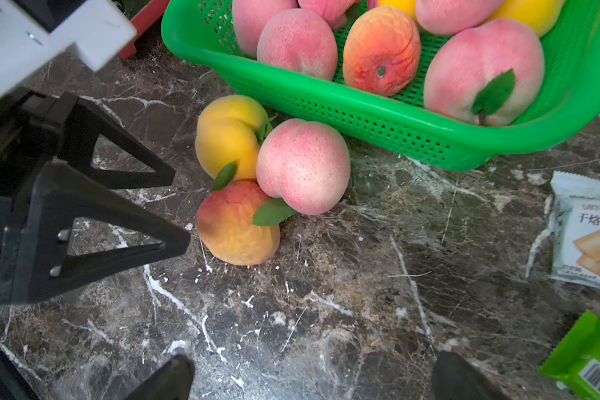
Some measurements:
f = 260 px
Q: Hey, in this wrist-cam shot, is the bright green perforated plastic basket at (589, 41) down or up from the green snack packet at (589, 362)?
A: Up.
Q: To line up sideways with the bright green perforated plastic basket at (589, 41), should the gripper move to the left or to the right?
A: Right.
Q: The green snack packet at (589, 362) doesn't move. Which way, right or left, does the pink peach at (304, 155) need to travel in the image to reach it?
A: Right.
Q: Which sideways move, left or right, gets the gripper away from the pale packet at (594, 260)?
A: Left.
